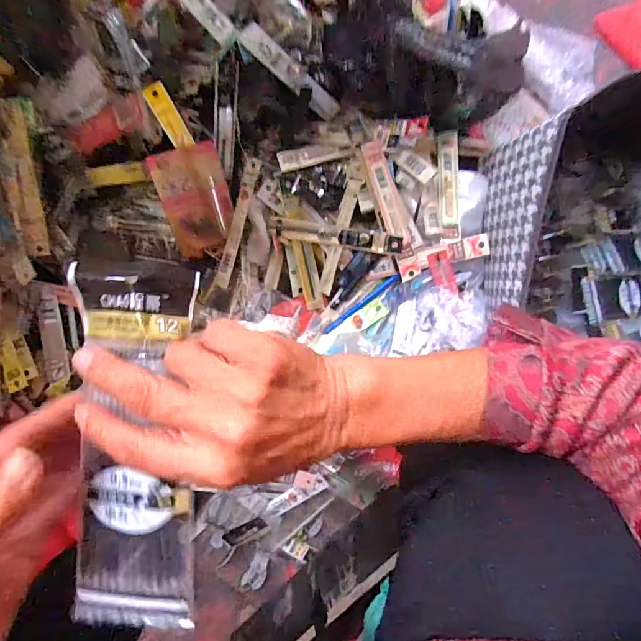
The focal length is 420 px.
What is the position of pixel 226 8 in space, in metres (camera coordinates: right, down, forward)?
(-0.109, -0.361, 0.483)

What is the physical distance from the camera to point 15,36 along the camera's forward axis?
1.597ft

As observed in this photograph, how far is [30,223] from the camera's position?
519 mm

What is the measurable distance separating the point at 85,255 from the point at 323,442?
505 mm

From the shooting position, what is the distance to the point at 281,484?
1.936 ft

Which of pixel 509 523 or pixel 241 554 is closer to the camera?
pixel 509 523

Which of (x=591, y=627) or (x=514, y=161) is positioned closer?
(x=591, y=627)

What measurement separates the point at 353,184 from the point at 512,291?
0.233 meters

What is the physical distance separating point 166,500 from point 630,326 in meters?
0.628

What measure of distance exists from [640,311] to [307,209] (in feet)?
1.556

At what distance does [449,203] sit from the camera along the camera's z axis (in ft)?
1.802

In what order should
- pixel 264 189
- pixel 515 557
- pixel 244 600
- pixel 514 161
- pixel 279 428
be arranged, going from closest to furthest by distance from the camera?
pixel 279 428 → pixel 515 557 → pixel 514 161 → pixel 264 189 → pixel 244 600

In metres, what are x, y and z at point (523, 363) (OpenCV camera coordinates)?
(0.109, 0.023, 0.225)

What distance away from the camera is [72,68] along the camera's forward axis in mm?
490

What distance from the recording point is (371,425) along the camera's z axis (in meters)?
0.224

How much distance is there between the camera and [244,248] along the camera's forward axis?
57.6 centimetres

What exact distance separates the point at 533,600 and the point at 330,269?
41.0 cm

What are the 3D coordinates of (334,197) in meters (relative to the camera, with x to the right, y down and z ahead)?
(0.018, -0.159, 0.541)

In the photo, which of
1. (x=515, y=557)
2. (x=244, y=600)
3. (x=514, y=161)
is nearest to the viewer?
(x=515, y=557)

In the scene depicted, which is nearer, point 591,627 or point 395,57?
point 591,627

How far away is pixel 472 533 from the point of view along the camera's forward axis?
0.249 m

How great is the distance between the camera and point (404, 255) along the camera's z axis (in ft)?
1.757

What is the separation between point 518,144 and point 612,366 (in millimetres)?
369
